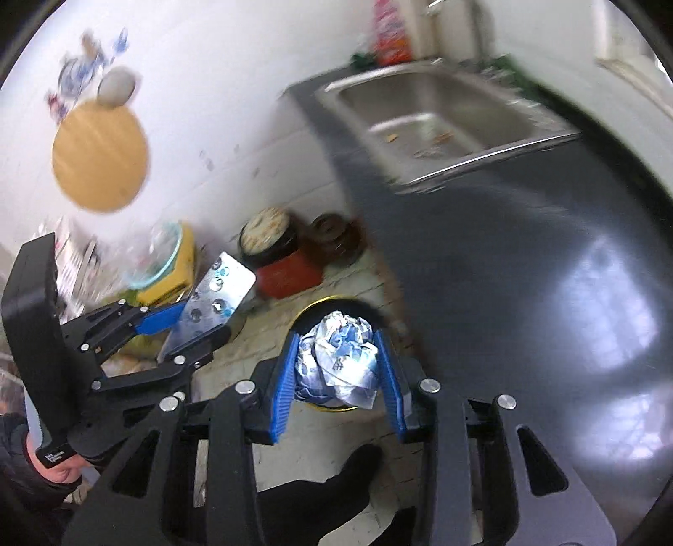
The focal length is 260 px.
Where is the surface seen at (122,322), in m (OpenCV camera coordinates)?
(-0.162, 0.035, 0.140)

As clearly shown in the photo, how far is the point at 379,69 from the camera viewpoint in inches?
21.46

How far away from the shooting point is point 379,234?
276 millimetres

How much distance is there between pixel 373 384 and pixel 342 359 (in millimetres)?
17

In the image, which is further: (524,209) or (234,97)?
(234,97)

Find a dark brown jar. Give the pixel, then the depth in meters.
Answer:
(337, 240), 1.041 meters

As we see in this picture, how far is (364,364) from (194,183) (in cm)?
103.0

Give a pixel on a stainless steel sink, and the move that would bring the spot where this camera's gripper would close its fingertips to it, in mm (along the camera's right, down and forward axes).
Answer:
(442,122), offset (289, -469, 460)

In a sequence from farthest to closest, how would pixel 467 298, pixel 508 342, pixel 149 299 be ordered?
pixel 149 299 > pixel 467 298 > pixel 508 342

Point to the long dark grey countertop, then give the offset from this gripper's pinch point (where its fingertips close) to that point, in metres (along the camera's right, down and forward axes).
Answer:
(526,294), offset (0.175, -0.019, 0.067)

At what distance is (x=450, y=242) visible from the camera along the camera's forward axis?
24.6cm

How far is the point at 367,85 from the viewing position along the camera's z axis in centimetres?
53.0

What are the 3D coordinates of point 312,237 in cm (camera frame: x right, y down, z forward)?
(-11.1, -15.9, 106.7)

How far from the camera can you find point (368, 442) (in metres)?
0.785

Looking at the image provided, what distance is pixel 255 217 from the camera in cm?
100.9

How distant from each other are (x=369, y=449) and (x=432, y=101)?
1.110 m

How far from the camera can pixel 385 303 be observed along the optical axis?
1.052m

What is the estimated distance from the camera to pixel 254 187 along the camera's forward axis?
97.0 centimetres

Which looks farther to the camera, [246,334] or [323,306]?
[246,334]
